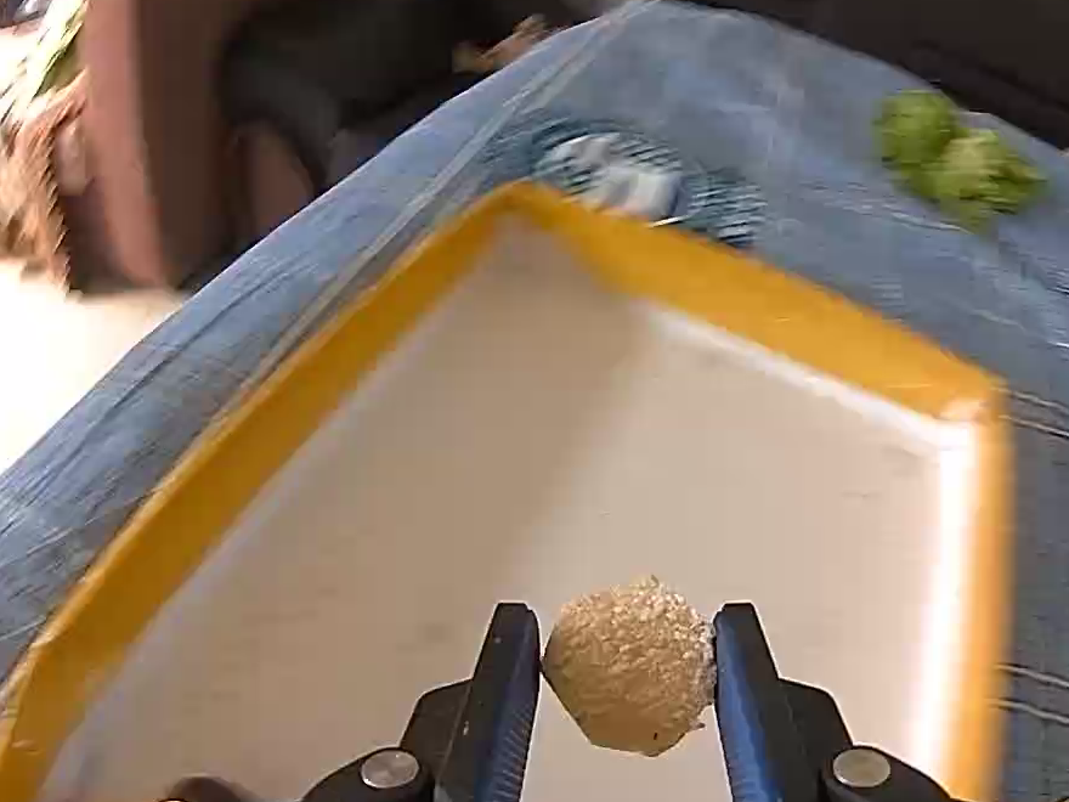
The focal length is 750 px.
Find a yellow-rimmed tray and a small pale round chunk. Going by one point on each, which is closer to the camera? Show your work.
Yellow-rimmed tray: at (571, 399), depth ≈ 28.5 cm
Small pale round chunk: at (626, 662), depth ≈ 11.0 cm
Comparison: 11.0 < 28.5
Answer: small pale round chunk
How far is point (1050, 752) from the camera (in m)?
0.218
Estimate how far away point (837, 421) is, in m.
0.307
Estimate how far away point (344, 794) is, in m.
0.068
